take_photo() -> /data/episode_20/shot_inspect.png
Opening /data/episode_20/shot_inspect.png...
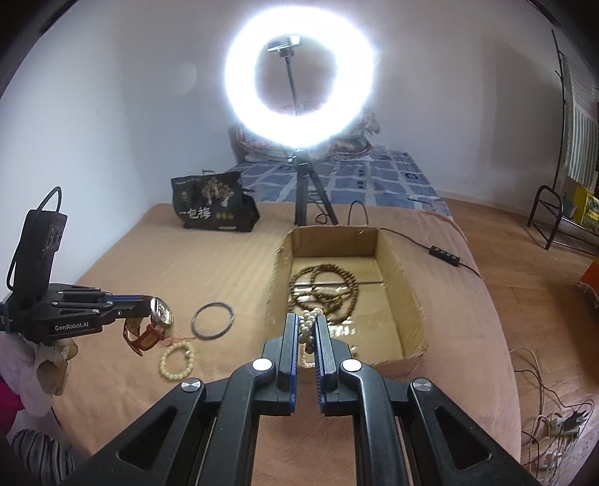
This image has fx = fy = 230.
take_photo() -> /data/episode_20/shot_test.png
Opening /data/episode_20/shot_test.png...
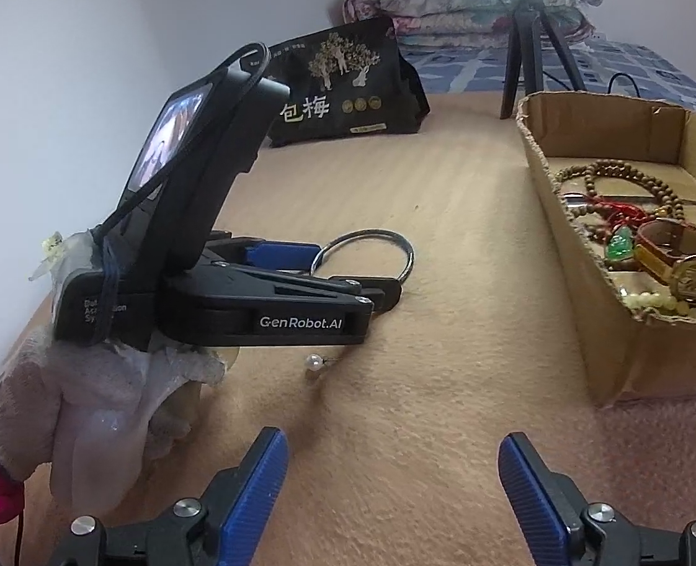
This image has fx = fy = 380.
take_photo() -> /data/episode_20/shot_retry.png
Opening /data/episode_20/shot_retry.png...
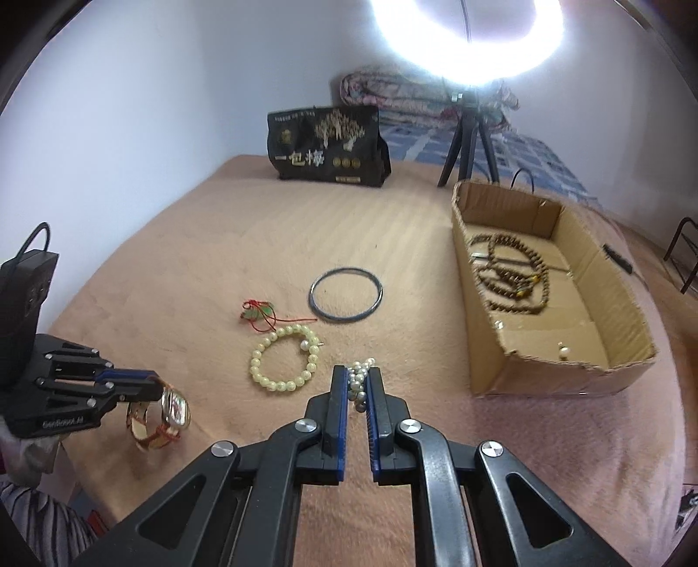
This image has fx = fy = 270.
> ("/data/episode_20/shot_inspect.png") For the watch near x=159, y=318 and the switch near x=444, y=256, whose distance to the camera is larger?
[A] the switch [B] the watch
A
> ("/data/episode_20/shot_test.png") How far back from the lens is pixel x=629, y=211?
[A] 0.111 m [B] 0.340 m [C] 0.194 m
C
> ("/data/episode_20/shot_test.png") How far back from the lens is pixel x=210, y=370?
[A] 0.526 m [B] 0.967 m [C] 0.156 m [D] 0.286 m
C
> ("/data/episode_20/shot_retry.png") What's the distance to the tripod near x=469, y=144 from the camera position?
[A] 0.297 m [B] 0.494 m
A
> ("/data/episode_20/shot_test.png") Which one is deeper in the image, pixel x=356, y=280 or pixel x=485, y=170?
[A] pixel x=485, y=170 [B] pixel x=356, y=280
A
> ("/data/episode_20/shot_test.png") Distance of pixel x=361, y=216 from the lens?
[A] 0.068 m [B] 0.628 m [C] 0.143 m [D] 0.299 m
D
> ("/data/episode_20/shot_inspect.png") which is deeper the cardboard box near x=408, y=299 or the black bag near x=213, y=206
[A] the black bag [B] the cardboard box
A
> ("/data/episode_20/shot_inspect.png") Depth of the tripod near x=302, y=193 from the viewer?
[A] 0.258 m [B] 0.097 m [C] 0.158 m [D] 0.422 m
D
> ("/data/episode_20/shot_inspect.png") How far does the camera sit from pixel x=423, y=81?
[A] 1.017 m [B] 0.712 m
A
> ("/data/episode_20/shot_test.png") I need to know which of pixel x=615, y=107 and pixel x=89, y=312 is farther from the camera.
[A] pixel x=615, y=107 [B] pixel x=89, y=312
A
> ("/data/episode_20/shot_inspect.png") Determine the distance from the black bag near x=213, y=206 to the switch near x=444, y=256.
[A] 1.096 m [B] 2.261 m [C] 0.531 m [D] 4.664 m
C
